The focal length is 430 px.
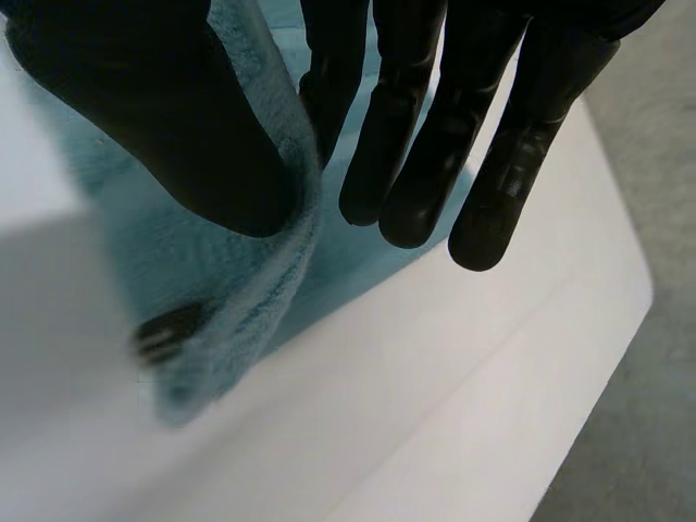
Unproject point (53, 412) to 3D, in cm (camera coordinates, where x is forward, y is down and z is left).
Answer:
(16.7, 6.1, 11.5)

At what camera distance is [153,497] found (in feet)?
0.601

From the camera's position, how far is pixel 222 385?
0.207m

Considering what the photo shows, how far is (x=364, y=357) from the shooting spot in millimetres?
265

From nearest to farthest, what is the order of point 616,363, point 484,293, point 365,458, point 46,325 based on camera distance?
1. point 46,325
2. point 365,458
3. point 484,293
4. point 616,363

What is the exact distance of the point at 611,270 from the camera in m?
0.538

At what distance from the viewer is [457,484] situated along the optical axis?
29.4 centimetres

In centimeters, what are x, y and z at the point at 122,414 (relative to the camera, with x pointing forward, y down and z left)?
(18.1, 6.7, 9.4)

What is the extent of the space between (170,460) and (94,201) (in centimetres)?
11.8

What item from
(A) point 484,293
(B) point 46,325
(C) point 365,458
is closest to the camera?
(B) point 46,325

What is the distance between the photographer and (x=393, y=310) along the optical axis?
0.287 metres

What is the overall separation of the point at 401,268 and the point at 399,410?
94mm

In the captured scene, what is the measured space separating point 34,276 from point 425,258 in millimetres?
236

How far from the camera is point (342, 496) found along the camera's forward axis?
0.237 meters

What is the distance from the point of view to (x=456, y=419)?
0.997 ft

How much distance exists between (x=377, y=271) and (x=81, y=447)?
0.605 ft

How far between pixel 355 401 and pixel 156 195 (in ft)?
0.518

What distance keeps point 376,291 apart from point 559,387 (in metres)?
0.242

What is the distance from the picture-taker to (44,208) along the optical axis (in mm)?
172

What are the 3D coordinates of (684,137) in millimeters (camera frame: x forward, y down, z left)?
(557, -157, -447)

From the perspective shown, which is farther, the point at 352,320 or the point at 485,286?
the point at 485,286

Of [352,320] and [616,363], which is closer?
[352,320]

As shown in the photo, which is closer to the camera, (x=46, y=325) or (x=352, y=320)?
(x=46, y=325)
